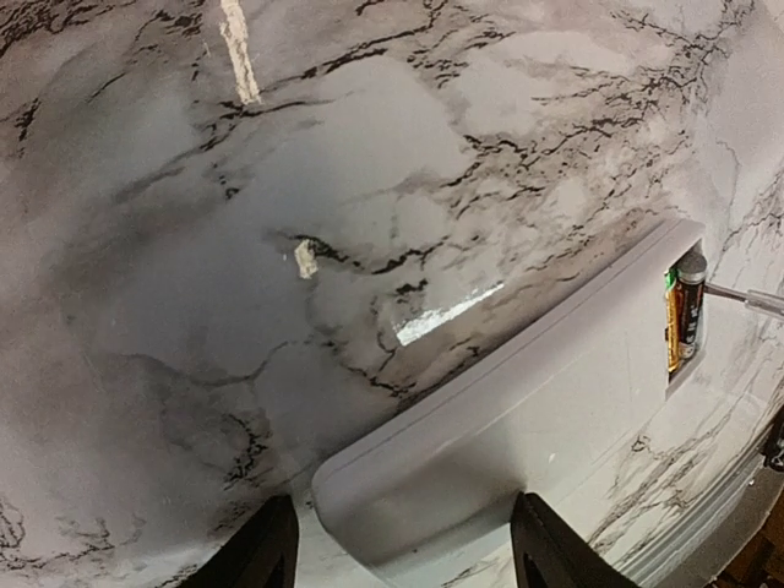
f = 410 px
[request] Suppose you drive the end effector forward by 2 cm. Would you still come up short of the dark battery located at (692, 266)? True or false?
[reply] True
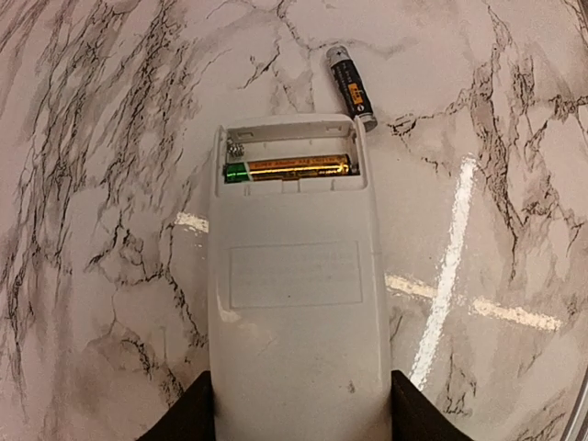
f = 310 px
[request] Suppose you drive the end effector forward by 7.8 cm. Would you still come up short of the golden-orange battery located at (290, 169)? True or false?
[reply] False
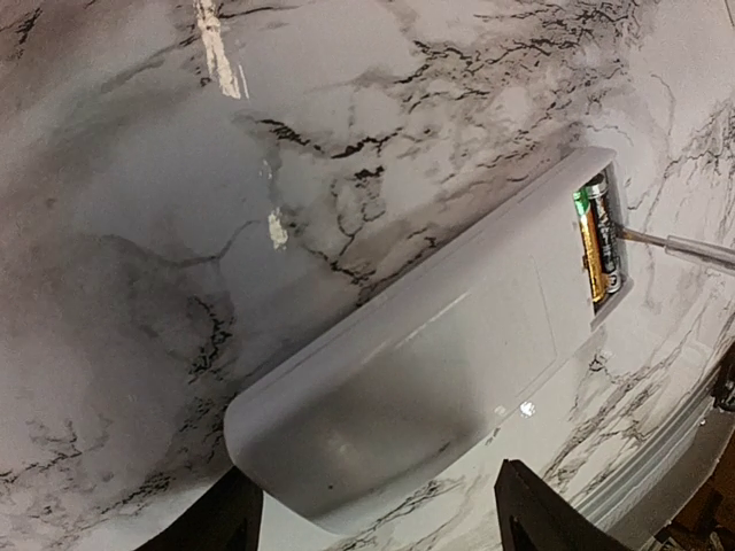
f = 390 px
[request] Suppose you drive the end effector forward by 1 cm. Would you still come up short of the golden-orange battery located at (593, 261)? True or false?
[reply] True
